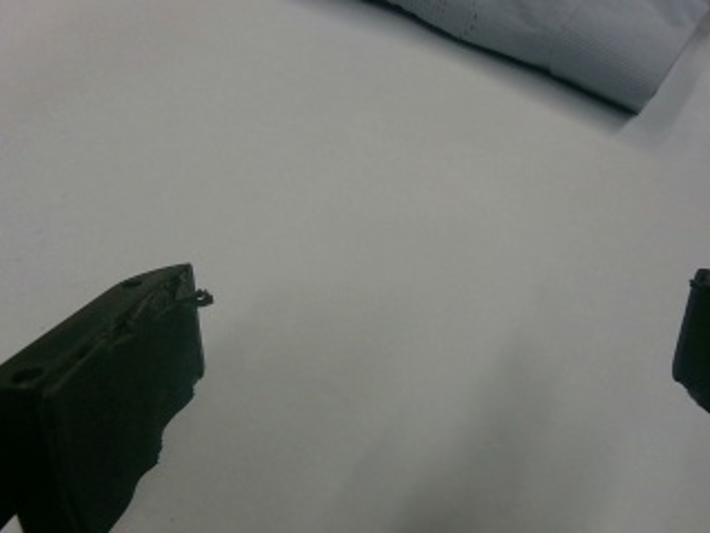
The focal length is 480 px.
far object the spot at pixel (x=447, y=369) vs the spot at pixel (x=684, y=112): the spot at pixel (x=684, y=112)
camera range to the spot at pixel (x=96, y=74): 26.7 centimeters
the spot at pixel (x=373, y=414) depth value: 15.5 centimeters
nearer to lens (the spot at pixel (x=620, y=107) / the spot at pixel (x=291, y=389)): the spot at pixel (x=291, y=389)
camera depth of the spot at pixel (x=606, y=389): 15.9 centimeters
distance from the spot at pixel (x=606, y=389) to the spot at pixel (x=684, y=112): 18.4 centimeters
